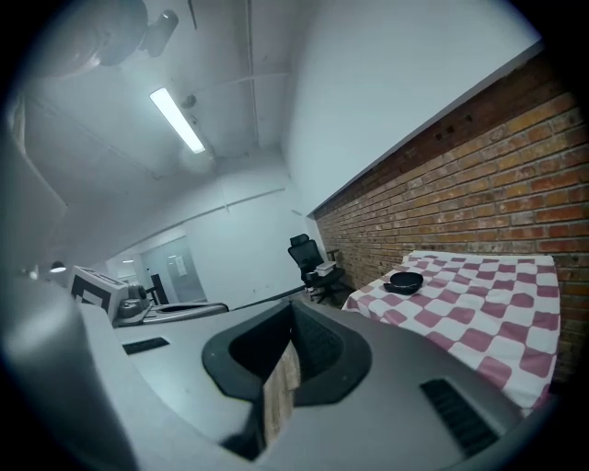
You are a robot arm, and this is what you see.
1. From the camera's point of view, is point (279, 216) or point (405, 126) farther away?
Point (279, 216)
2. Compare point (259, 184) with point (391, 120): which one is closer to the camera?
Point (391, 120)
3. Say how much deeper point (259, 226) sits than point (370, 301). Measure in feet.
7.0 feet
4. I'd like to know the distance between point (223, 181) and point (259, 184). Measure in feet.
2.6 feet
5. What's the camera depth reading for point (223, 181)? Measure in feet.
8.5 feet
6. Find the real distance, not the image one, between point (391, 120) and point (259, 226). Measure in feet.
8.2 feet
